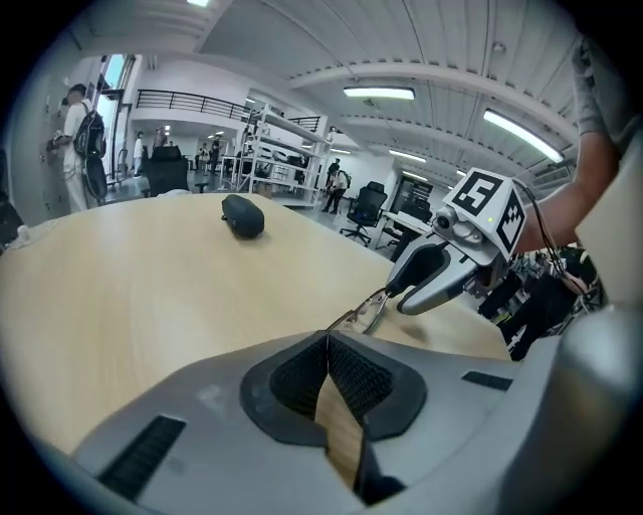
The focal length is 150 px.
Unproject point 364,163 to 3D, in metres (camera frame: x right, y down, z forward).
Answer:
(1.503, -3.572, 5.229)

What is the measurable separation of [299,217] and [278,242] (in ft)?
0.713

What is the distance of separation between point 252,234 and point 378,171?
620.1cm

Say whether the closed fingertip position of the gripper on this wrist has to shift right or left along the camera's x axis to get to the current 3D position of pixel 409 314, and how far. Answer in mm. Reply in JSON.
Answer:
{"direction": "right", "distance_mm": 85}

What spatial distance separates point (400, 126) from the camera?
9.097ft

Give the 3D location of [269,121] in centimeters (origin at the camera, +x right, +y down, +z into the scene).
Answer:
(-108.6, -264.7, 229.6)

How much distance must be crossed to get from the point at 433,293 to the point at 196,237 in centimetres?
35.9

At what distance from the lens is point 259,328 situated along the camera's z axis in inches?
5.25

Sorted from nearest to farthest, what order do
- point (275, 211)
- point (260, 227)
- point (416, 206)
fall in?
point (260, 227), point (275, 211), point (416, 206)

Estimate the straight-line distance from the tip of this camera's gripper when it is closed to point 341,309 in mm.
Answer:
82

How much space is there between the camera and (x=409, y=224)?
1.454 metres

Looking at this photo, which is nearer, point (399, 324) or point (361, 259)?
point (399, 324)

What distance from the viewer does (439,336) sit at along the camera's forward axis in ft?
0.599

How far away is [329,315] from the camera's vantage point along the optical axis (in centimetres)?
17.5

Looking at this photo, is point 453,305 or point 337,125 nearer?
point 453,305

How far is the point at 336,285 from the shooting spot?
0.232 m

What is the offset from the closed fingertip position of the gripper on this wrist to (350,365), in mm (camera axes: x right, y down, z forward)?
(7, 13, -31)

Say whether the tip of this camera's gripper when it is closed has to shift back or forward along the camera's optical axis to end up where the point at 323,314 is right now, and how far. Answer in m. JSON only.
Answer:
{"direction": "forward", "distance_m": 0.064}

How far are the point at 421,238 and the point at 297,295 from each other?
0.195 meters

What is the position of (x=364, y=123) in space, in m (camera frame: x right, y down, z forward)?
(1.029, -3.509, 3.184)

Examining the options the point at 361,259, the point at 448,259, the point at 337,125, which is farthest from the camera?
the point at 337,125

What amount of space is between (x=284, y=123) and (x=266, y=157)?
83.4 centimetres

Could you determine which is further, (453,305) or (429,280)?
(453,305)

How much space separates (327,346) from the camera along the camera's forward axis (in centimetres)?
9.5

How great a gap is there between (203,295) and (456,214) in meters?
0.306

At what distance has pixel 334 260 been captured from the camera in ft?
0.982

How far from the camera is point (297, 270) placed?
0.772ft
